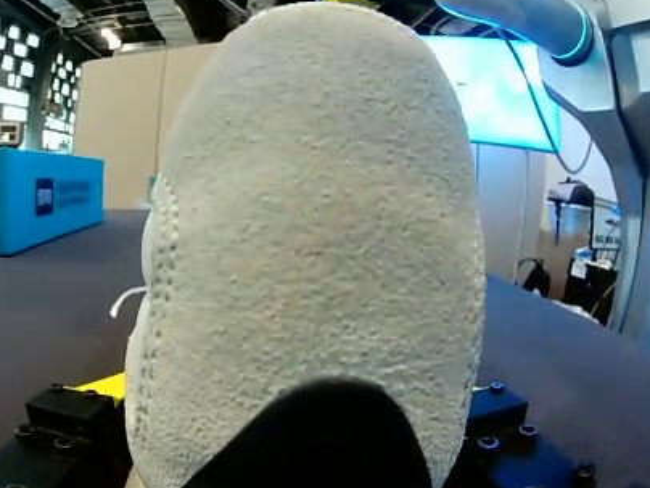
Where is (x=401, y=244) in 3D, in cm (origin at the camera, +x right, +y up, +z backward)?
(1.2, 0.0, -5.2)

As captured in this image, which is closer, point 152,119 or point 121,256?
point 121,256

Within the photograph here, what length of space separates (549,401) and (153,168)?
258.9 centimetres

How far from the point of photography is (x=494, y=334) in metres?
0.240

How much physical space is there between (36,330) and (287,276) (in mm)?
215

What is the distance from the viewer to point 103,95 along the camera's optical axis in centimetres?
203.6

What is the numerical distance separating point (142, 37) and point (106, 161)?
183.72 inches

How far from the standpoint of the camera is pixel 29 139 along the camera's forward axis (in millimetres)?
4156

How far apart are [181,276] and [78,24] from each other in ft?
23.975

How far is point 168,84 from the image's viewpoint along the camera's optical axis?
211.3 cm

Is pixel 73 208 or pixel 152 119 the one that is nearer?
pixel 73 208

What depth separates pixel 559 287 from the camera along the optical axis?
7.544 ft

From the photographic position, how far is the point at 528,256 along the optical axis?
2557mm

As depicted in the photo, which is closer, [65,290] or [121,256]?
[65,290]

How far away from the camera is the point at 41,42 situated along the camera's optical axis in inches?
153.86

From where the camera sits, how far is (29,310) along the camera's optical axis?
0.594ft

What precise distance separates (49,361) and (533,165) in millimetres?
3174

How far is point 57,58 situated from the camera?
14.005 feet

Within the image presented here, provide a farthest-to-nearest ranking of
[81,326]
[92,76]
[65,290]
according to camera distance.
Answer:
1. [92,76]
2. [65,290]
3. [81,326]

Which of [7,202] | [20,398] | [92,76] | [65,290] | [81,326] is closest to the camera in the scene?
[20,398]

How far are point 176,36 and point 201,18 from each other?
56.9 centimetres

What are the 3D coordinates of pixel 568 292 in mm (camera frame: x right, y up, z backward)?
(1840, -354, -2048)

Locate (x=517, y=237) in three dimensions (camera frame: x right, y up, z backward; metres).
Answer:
(1.603, 0.049, -2.502)
